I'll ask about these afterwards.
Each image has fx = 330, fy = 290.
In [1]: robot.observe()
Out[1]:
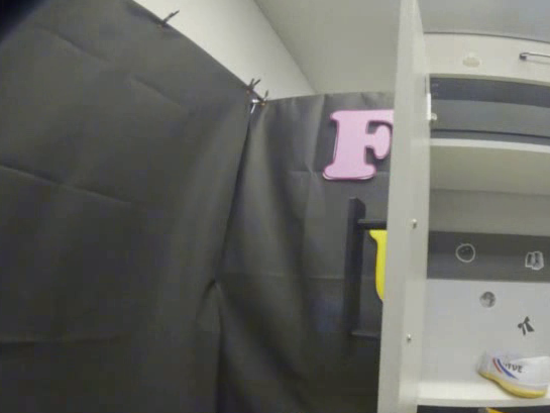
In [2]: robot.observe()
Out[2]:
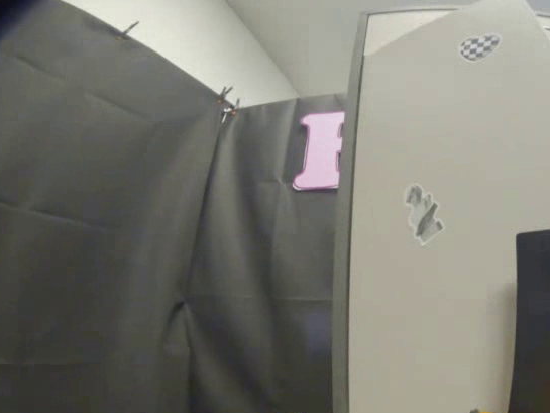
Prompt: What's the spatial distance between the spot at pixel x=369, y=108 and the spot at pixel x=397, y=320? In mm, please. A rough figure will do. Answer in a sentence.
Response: The distance of the spot at pixel x=369, y=108 from the spot at pixel x=397, y=320 is about 326 mm.

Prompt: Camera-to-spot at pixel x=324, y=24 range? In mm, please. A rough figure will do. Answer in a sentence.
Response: From where the picture was taken, the spot at pixel x=324, y=24 is about 2344 mm away.

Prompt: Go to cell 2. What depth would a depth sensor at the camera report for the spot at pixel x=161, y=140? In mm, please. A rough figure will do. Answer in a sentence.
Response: The spot at pixel x=161, y=140 appears at a camera distance of 1167 mm.

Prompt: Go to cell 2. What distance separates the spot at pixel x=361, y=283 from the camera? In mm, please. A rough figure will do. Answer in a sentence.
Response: Seen from the camera, the spot at pixel x=361, y=283 lies at a depth of 347 mm.

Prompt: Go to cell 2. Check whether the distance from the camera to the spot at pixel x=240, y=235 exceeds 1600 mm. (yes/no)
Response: No.

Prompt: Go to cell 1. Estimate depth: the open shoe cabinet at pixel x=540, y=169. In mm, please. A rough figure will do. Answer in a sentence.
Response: Measured from the camera, the open shoe cabinet at pixel x=540, y=169 is 498 mm away.

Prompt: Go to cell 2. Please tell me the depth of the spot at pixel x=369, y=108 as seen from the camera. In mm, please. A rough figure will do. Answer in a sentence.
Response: The distance between the lens and the spot at pixel x=369, y=108 is 431 mm.

